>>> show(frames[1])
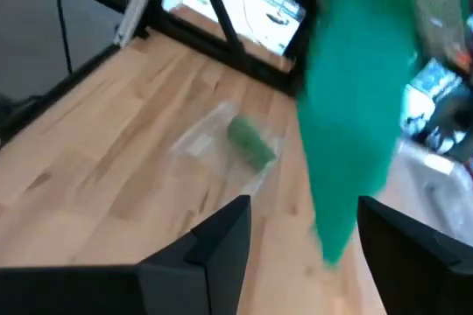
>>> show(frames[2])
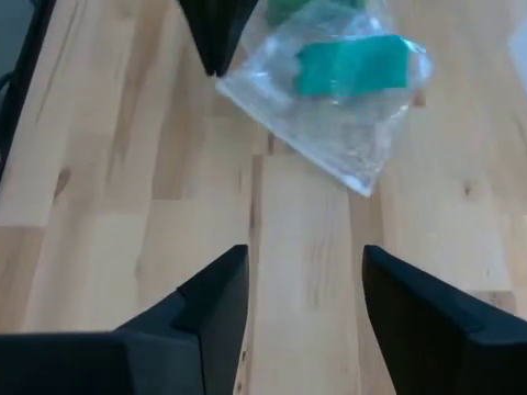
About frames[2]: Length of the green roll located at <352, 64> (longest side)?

Around 10.9 cm.

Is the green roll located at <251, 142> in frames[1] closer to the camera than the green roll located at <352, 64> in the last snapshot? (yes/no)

No.

